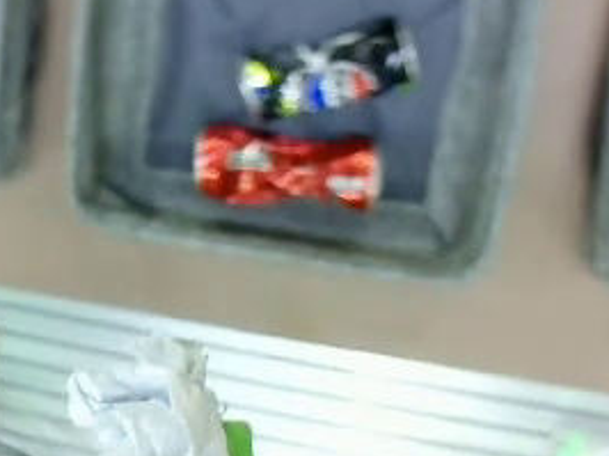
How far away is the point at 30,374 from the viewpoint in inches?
32.31

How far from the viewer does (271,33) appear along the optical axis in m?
0.579

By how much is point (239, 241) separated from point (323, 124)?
0.345ft

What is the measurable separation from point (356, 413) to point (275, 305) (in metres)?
0.230

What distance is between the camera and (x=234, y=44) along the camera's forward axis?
22.89 inches

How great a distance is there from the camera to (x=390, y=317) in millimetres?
635

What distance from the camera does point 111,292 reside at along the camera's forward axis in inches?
25.22

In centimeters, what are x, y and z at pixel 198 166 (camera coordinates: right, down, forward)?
(-7.1, -4.2, 55.7)

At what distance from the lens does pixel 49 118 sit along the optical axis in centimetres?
60.7

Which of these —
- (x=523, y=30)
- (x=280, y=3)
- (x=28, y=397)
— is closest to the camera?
(x=523, y=30)

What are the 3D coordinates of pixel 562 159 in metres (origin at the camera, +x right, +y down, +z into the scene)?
(0.190, -0.051, 0.595)

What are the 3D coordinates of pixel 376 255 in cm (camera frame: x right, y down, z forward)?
(5.0, 1.9, 58.0)

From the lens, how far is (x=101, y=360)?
81.3 cm

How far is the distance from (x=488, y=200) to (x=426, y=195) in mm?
65

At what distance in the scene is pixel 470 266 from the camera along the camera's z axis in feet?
1.786

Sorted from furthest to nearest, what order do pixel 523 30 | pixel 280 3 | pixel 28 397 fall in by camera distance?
pixel 28 397 → pixel 280 3 → pixel 523 30

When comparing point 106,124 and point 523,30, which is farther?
point 106,124

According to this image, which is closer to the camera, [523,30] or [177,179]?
[523,30]

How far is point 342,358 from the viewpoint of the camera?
80.3 centimetres

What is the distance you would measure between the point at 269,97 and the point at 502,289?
0.230 metres

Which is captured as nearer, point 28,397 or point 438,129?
point 438,129

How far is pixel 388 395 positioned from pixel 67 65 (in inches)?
17.29

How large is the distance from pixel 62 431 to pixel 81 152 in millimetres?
406
